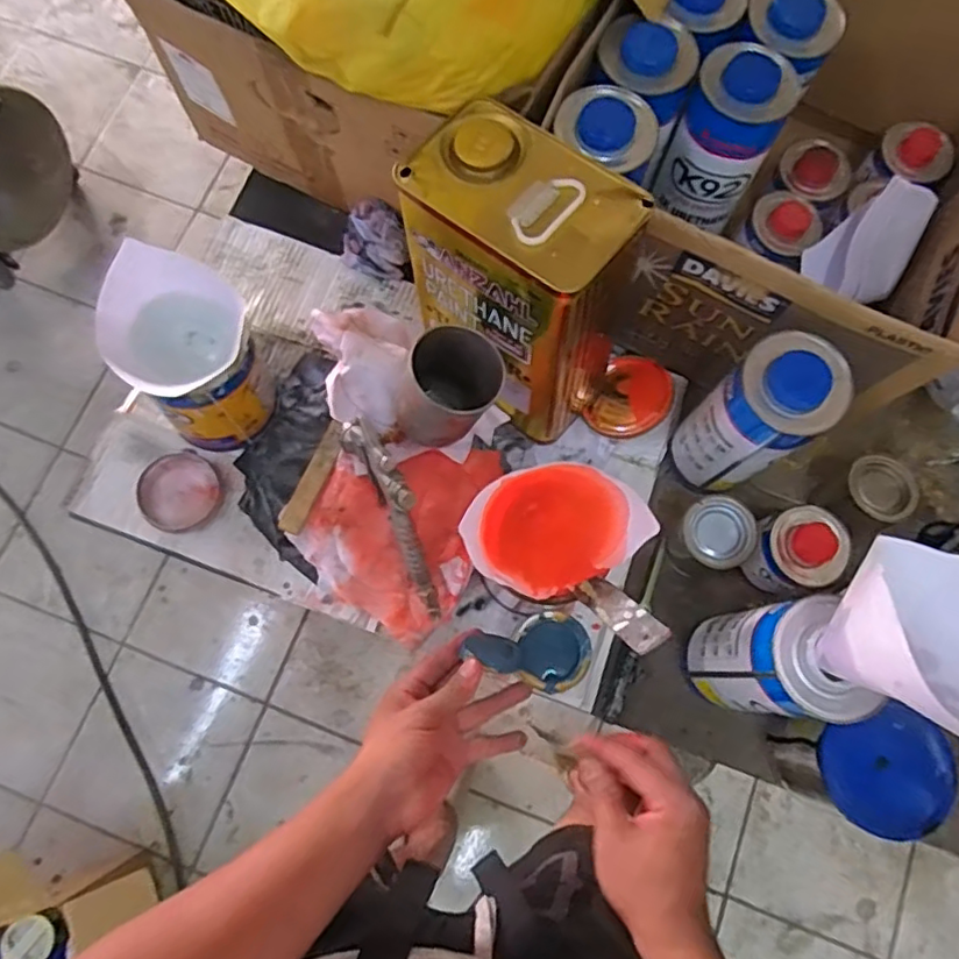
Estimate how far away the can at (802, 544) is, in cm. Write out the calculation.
Edges: (741, 565), (849, 564)
Actual size ≈ 9.9 cm
Size in pixels = sqrt((849 - 741)^2 + (565 - 564)^2) = 108 px
Focal length ≈ 680 px
Distance from the camera = focal length * actual size / size in pixels = 680 * 9.9 / 108 = 62.3 cm
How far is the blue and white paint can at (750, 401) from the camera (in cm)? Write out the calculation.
Edges: (674, 466), (842, 355)
Actual size ≈ 17.5 cm
Size in pixels = sqrt((842 - 674)^2 + (466 - 355)^2) = 201 px
Distance from the camera = focal length * actual size / size in pixels = 680 * 17.5 / 201 = 59.2 cm
